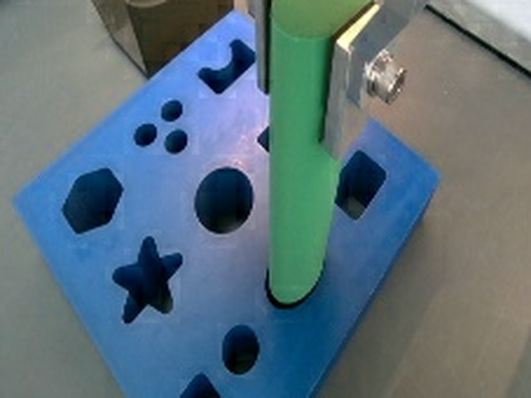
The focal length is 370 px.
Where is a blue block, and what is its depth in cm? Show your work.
Position in the image: (136, 223)
Edge pixels: (80, 141), (339, 349)
Size in the image = √((339 − 80)² + (349 − 141)²) = 332 px
Real size ≈ 23.1 cm
Depth = focal length × real size / size in the image = 370 × 23.1 / 332 = 25.7 cm
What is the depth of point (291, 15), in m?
0.124
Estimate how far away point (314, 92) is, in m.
0.132
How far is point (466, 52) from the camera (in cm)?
41.0
